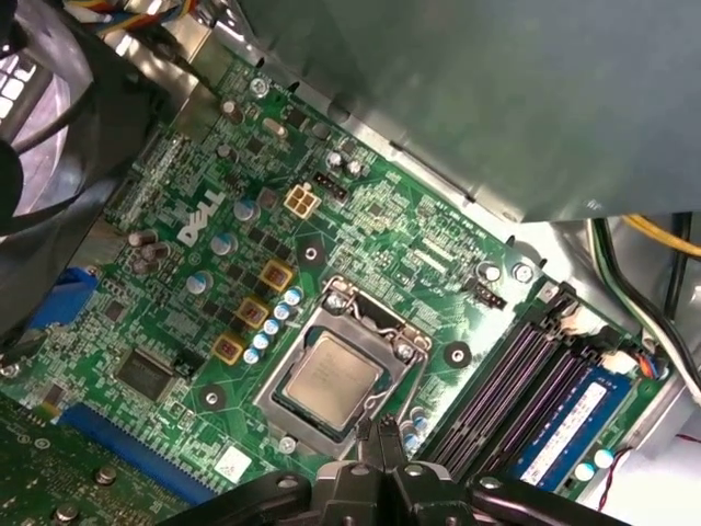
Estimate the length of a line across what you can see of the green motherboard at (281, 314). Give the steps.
Real size ≈ 16.0 cm
Opposite edges: (178, 466), (388, 161)
Apparent size = √((388 - 178)² + (466 - 161)²) = 370 px
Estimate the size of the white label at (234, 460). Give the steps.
Real size ≈ 1.3 cm
Opposite edges: (224, 476), (241, 451)
Apparent size = √((241 - 224)² + (476 - 451)²) = 30 px
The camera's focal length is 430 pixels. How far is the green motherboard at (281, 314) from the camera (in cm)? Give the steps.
Distance = focal length × real size / apparent size = 430 × 16.0 / 370 = 18.6 cm
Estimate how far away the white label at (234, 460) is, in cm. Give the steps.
Distance = focal length × real size / apparent size = 430 × 1.3 / 30 = 18.6 cm
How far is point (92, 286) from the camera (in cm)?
18.2
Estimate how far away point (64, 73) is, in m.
0.109
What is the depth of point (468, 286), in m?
0.182
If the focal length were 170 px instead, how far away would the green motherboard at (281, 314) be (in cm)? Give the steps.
Distance = focal length × real size / apparent size = 170 × 16.0 / 370 = 7.4 cm
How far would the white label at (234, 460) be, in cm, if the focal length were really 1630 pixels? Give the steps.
Distance = focal length × real size / apparent size = 1630 × 1.3 / 30 = 70.6 cm
